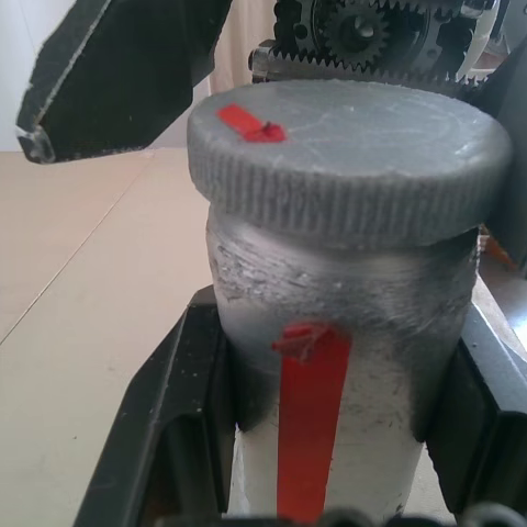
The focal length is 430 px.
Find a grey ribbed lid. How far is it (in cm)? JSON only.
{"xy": [382, 191], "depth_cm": 5.1}
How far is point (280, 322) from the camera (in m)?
0.06
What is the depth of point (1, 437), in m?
0.25
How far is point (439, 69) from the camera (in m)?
0.10
